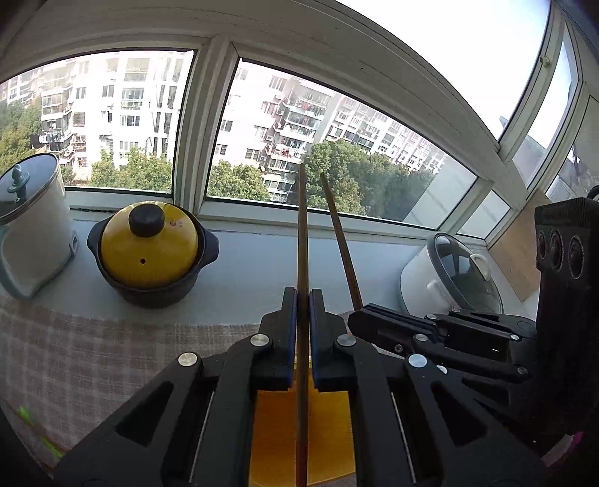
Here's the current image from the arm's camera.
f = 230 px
Along the viewing direction, how far away is point [192, 183]? Give it in centimetres. 36.4 centimeters
Which is closest to the camera between point [201, 295] and point [339, 329]? Point [339, 329]
Measure how much further back point [266, 199] is relative to point [185, 242]. Give it in centimetres. 22.4 centimeters
So is point [423, 356] further from the camera than 20 centimeters, would you say? Yes or no? No
